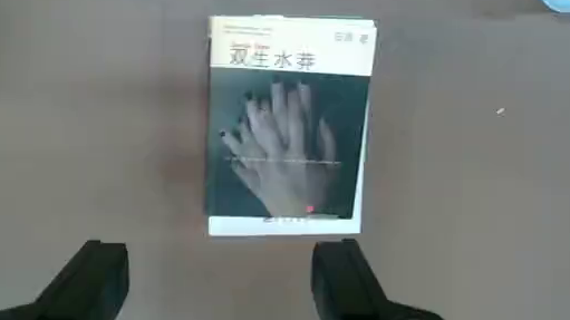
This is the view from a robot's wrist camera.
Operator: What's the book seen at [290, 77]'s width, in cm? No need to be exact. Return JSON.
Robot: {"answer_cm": 17}
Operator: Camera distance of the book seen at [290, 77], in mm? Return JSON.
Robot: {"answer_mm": 439}
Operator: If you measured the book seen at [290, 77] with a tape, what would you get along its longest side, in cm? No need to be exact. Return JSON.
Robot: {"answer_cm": 24}
